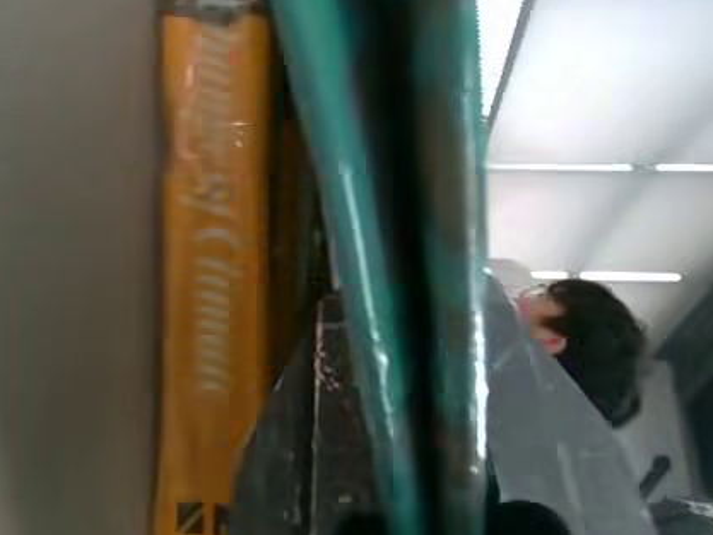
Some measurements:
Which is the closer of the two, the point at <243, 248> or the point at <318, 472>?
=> The point at <318, 472>.
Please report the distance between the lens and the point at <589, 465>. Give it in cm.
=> 6.4 cm.
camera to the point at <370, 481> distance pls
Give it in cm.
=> 6.4 cm.
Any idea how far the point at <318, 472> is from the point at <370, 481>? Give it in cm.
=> 0.5 cm.
